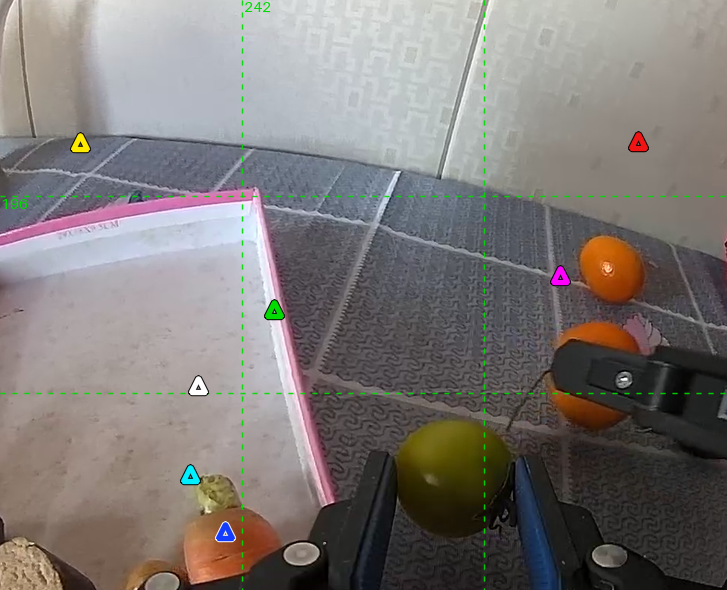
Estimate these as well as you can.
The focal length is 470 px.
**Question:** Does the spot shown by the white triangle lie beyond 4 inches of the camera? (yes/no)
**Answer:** yes

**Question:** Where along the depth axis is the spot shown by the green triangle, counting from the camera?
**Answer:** 7.0 inches

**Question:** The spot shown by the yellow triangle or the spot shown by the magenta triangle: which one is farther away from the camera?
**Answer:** the spot shown by the yellow triangle

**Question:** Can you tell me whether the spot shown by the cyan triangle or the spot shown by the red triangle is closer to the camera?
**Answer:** the spot shown by the cyan triangle

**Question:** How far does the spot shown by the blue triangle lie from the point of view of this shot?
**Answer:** 4.2 inches

